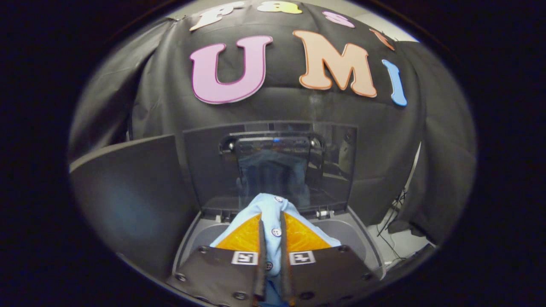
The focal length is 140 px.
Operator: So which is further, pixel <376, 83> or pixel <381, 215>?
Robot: pixel <381, 215>
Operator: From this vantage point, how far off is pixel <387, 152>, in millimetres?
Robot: about 472mm
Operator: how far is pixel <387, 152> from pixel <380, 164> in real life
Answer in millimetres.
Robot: about 70mm
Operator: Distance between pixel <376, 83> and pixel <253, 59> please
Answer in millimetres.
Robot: about 476mm
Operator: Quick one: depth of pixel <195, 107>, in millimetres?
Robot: about 386mm
